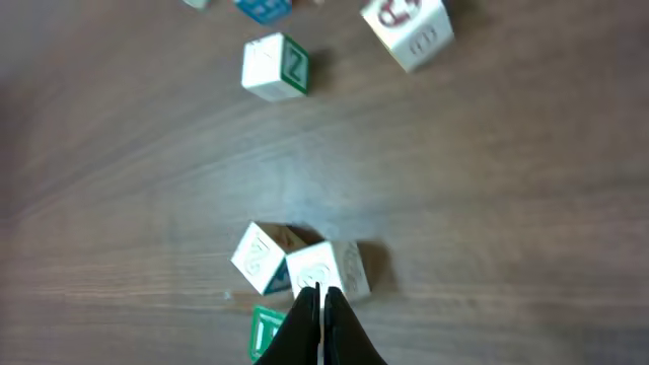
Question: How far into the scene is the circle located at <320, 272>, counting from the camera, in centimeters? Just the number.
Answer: 16.1

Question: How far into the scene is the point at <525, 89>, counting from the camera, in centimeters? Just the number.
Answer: 15.2

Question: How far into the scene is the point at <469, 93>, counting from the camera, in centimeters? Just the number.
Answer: 16.5

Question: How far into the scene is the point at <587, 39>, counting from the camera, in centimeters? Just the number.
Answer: 14.2

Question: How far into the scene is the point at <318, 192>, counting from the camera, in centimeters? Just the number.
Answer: 20.4

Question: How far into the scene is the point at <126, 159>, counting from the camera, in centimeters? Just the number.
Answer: 32.9

